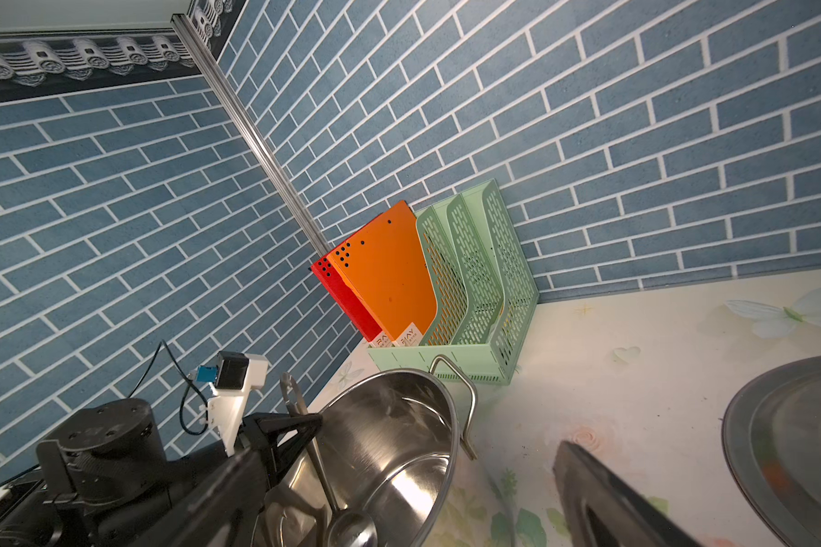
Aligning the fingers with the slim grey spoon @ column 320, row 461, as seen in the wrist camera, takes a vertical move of 28.9 centimetres down.
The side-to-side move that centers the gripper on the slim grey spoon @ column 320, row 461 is 10.7 centimetres to the left.
